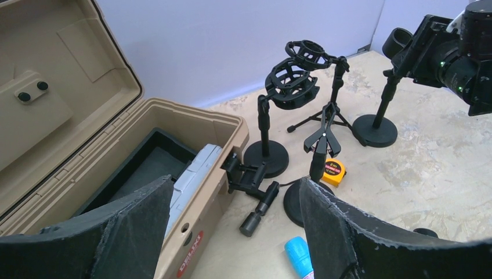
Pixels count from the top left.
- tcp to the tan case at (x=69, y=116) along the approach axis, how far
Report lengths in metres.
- 0.23 m
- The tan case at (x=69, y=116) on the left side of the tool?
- yep
